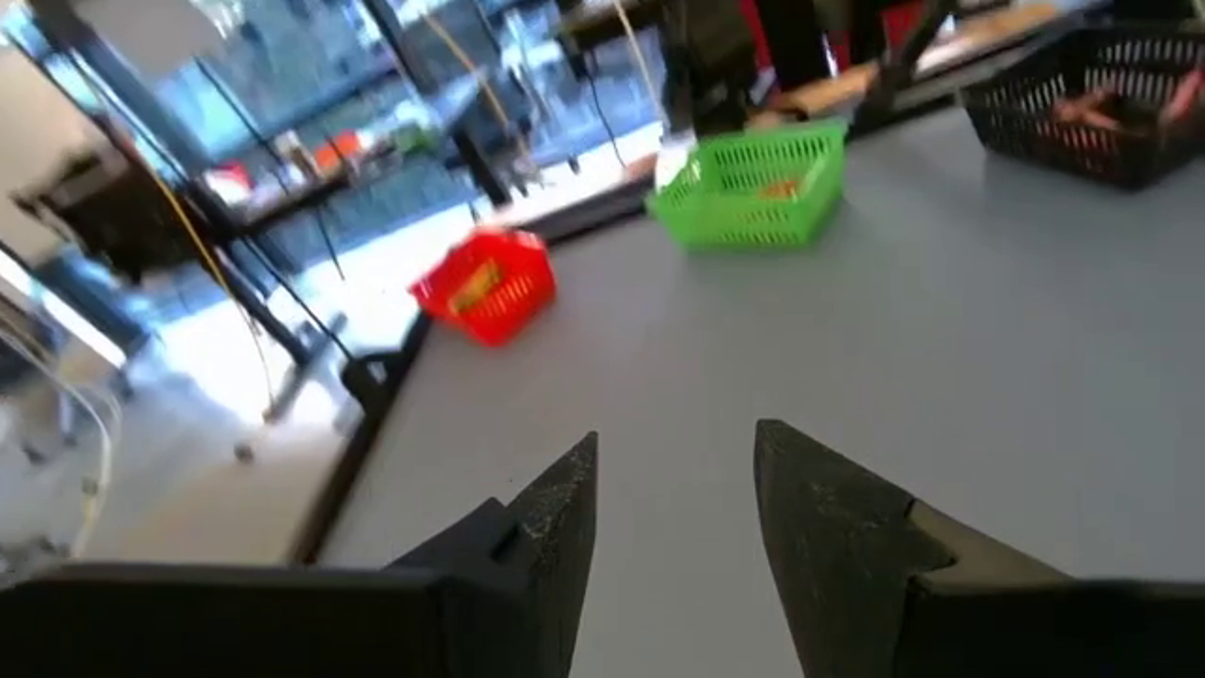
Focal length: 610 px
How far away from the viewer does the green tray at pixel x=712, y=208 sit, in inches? approximately 20.3 in
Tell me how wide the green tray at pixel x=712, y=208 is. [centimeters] approximately 15.7 cm
